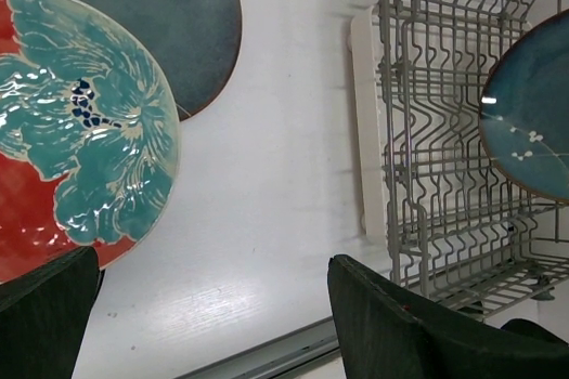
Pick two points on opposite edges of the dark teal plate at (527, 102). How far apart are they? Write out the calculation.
Physical span ~ 17.5 cm
Opposite edges: (527, 34), (527, 188)
Span in pixels = 188 - 34 = 154 px
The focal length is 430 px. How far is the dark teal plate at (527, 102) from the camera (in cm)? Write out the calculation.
Distance = focal length * physical span / span in pixels = 430 * 17.5 / 154 = 48.9 cm
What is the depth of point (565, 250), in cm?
65.7
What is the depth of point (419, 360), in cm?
7.8
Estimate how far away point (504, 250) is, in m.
0.69
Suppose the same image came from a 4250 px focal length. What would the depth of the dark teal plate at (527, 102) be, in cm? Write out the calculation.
Distance = focal length * physical span / span in pixels = 4250 * 17.5 / 154 = 483.0 cm
